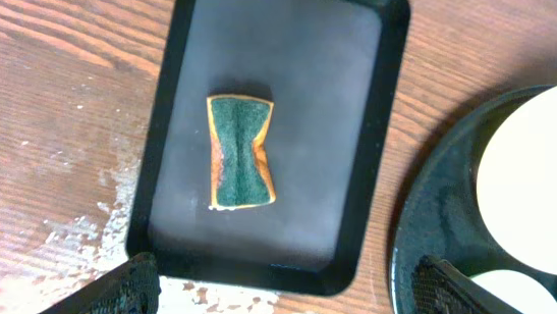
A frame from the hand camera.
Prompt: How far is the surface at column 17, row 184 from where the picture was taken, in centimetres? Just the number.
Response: 27.1

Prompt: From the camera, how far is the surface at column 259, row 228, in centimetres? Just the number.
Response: 30.6

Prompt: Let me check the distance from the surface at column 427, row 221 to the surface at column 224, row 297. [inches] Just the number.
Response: 8.3

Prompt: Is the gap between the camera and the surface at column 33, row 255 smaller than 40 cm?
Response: yes

